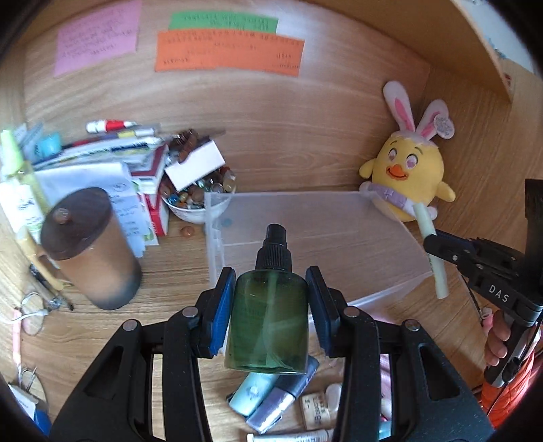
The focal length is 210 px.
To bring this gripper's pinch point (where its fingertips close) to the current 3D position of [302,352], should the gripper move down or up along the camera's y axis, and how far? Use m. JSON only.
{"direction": "down", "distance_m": 0.024}

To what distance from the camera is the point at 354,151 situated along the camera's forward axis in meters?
0.394

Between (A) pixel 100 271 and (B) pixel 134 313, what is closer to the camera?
(A) pixel 100 271

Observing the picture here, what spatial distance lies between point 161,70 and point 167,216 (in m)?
0.210

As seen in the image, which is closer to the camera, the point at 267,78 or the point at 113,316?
the point at 113,316

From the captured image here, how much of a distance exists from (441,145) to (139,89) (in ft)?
1.824

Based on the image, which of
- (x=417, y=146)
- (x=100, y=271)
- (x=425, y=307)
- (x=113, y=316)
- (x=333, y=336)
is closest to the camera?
(x=333, y=336)

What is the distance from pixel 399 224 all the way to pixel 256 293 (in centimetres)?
24.8

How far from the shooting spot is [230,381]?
0.153 metres

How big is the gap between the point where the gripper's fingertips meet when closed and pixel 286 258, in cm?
1.9

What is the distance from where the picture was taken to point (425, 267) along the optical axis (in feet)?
0.691

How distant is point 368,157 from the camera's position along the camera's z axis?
41.5 centimetres

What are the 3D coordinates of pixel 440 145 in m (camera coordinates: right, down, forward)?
(0.361, -0.159, 0.316)

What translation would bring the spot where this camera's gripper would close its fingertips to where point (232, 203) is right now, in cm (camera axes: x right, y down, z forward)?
(-4.7, -5.5, 11.9)

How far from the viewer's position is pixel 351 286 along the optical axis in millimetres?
255

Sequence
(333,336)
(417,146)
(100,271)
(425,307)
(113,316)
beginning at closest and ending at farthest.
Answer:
1. (333,336)
2. (100,271)
3. (113,316)
4. (425,307)
5. (417,146)

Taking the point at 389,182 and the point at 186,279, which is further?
the point at 389,182

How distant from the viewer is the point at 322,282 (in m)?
0.095

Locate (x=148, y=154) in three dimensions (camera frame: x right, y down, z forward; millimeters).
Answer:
(-120, -64, 170)

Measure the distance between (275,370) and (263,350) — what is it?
0.011 metres

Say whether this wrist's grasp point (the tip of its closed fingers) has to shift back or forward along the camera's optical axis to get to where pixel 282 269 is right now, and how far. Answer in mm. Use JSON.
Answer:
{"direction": "back", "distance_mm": 20}

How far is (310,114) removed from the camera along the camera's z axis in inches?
12.37

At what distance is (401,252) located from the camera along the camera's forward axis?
25.3 cm

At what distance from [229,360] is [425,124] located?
47.0cm

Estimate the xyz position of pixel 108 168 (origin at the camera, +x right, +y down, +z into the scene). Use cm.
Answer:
(-14.5, -4.6, 13.9)

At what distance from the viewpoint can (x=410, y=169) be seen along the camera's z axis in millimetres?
302

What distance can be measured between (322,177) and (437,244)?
0.961 feet
